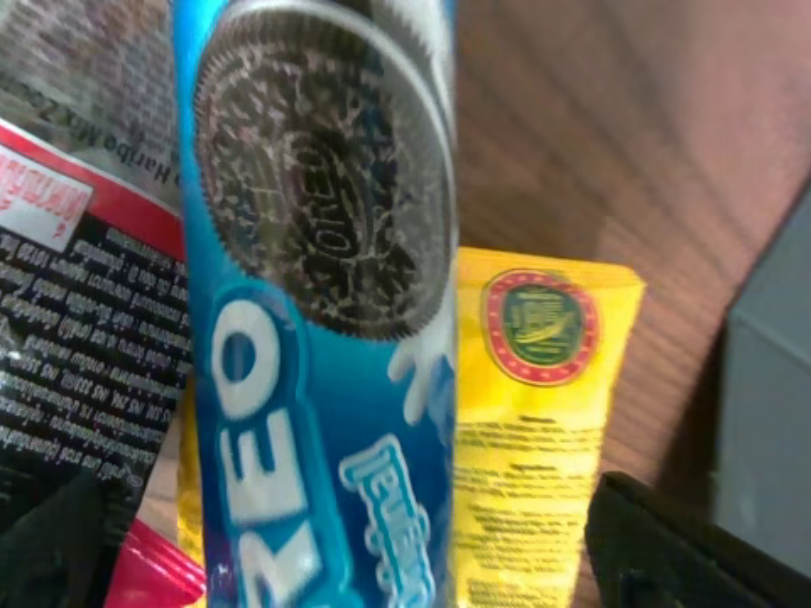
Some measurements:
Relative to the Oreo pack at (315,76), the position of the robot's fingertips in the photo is lower.
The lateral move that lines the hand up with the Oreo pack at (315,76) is 0.1 in left.
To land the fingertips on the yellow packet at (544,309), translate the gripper 1.8 in right, 0.7 in up and 1.6 in forward.
